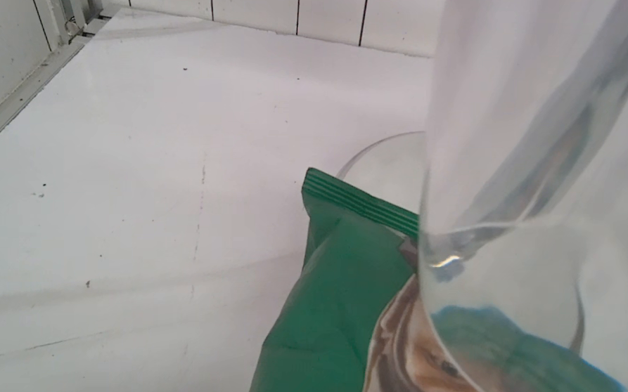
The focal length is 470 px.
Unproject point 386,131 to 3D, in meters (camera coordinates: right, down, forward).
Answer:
(0.047, -0.038, 0.302)

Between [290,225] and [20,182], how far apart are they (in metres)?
0.149

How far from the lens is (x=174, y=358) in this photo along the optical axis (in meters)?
0.191

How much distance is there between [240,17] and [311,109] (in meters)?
0.119

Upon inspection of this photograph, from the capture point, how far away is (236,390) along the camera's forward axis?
18.4 centimetres

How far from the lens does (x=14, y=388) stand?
7.01 inches

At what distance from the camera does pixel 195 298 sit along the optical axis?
21.1cm

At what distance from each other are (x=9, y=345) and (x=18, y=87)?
0.219 metres

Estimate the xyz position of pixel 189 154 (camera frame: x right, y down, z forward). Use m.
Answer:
(-0.072, -0.022, 0.274)

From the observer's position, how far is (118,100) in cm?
30.7

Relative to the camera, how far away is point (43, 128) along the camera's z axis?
28.8cm

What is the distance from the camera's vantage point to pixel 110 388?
0.592 ft

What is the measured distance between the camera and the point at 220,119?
0.979 feet

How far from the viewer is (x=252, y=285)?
0.218 metres

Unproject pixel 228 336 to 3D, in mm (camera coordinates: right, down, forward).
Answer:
(-36, 56, 200)

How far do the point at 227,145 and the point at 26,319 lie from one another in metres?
0.134
